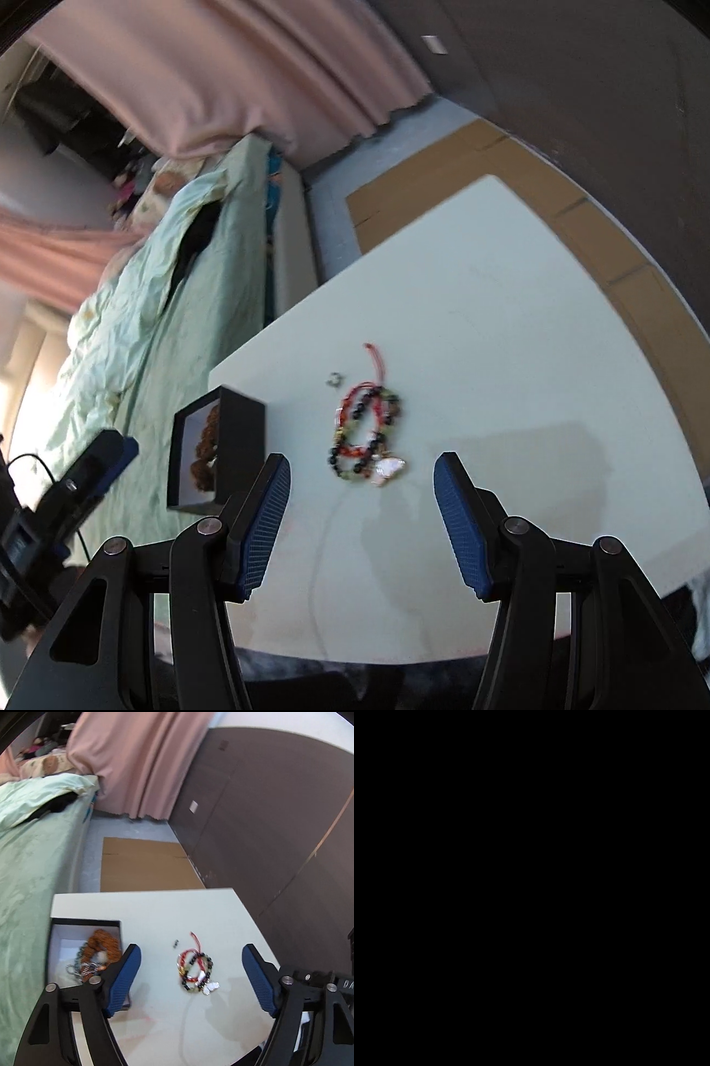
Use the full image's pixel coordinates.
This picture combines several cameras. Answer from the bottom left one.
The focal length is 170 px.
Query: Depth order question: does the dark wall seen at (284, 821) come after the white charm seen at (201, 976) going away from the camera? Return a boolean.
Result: True
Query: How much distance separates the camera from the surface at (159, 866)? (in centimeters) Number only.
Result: 118
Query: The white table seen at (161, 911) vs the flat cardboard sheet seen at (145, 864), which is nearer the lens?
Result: white table
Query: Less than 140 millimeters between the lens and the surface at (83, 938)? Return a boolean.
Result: False
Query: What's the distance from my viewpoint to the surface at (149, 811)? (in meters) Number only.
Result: 1.55
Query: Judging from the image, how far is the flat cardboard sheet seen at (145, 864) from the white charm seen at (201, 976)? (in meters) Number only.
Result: 0.98
